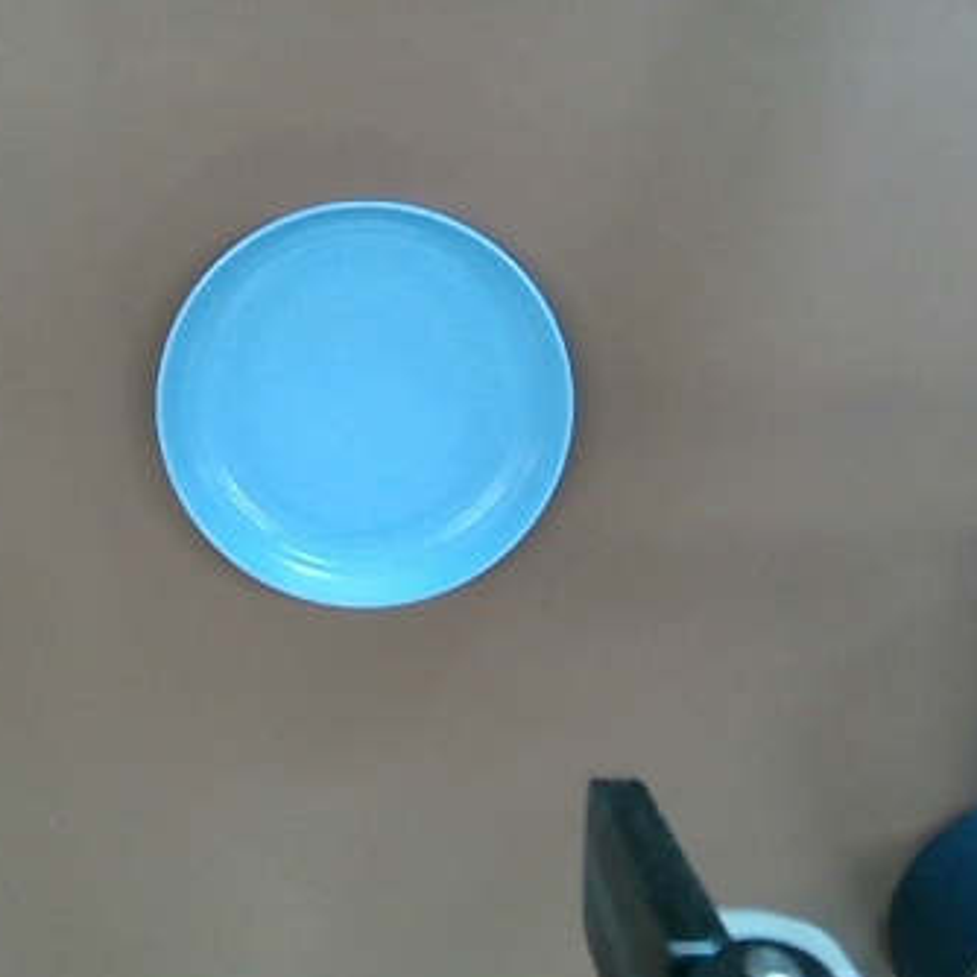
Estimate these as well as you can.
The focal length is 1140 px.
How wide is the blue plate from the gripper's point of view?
around 197 mm
